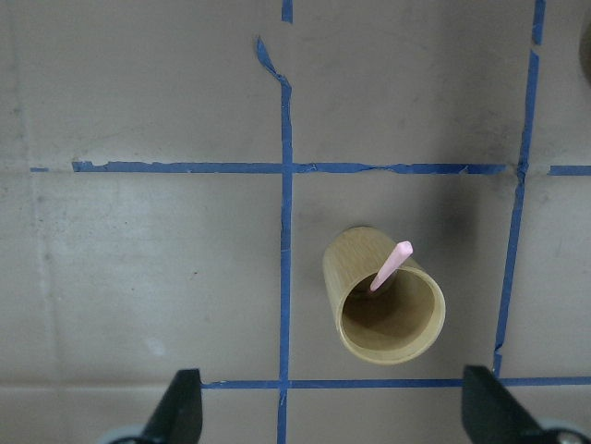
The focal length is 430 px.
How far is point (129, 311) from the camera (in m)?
0.448
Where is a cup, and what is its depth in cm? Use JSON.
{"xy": [386, 326], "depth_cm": 37.9}
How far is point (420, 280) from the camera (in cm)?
35.4
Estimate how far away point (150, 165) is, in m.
0.416
